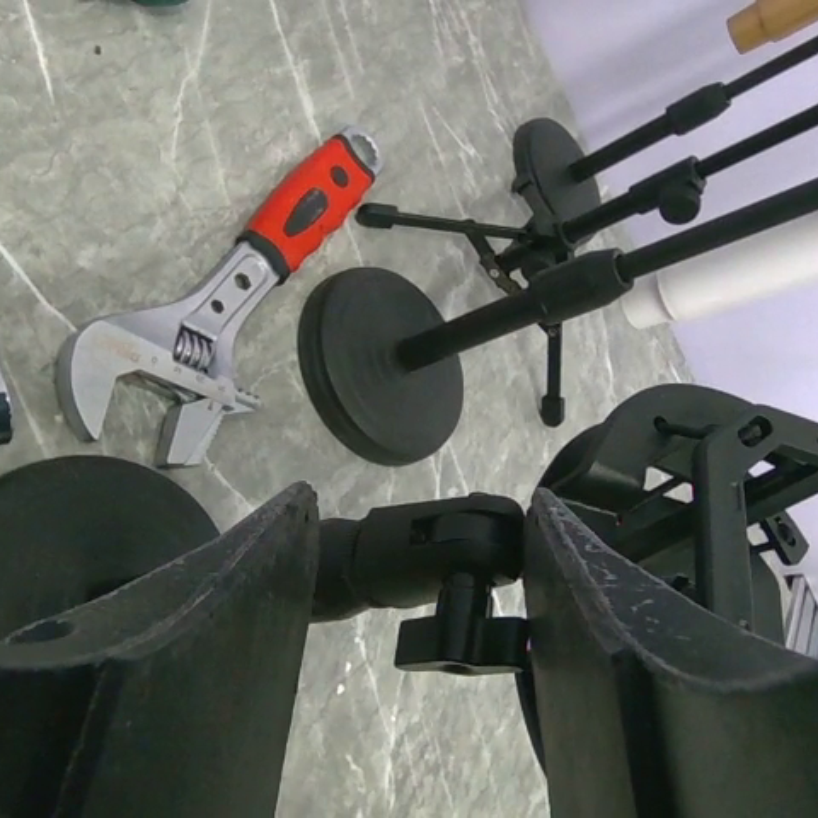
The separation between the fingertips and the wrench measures 18.7 cm.
